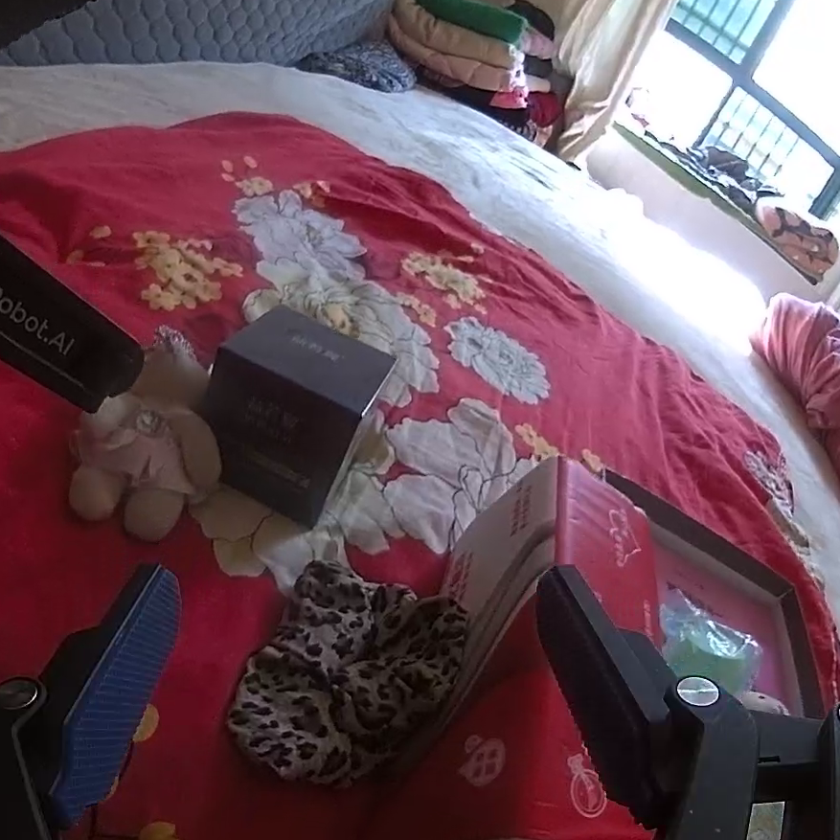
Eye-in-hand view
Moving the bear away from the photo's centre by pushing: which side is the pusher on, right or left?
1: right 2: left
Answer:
1
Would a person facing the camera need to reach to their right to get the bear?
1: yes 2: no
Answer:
1
